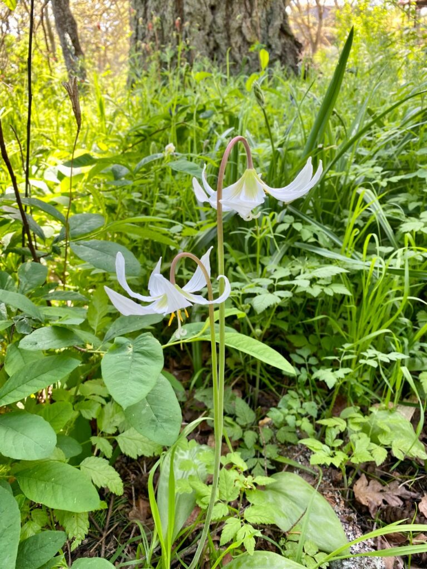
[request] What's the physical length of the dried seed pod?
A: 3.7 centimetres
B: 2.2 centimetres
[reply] A
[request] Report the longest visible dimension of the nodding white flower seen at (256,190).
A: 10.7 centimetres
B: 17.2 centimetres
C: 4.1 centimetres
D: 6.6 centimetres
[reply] D
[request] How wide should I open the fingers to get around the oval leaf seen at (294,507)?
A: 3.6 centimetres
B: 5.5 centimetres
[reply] A
